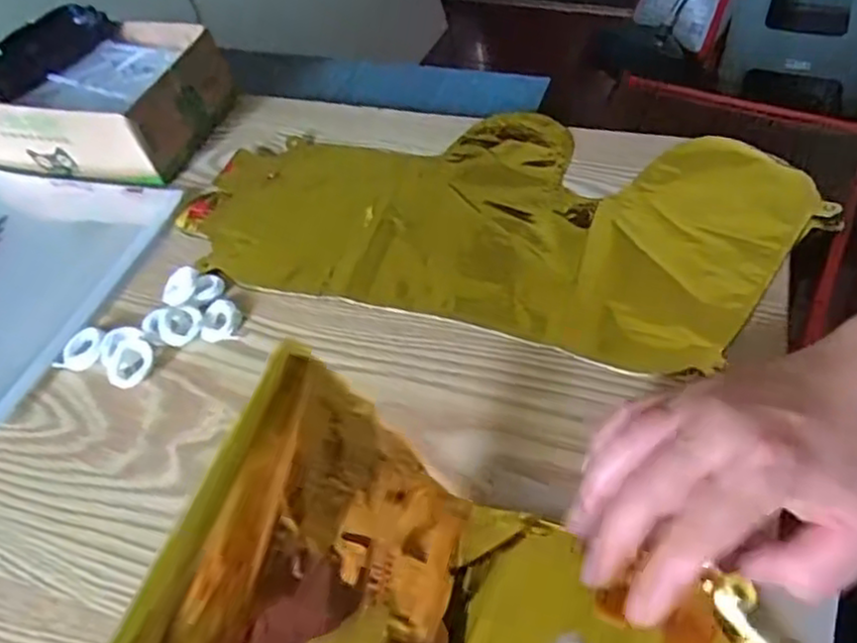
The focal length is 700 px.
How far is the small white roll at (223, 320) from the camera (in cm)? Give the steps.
Edges: (221, 298), (221, 341)
True size ~ 2.7 cm
Size in the image = 341 - 298 = 43 px
Distance = focal length * true size / size in the image = 700 * 2.7 / 43 = 44.0 cm
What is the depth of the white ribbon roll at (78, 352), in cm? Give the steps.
Edges: (97, 327), (69, 370)
True size ~ 3.2 cm
Size in the image = sqrt((97 - 69)**2 + (370 - 327)**2) = 51 px
Distance = focal length * true size / size in the image = 700 * 3.2 / 51 = 43.9 cm
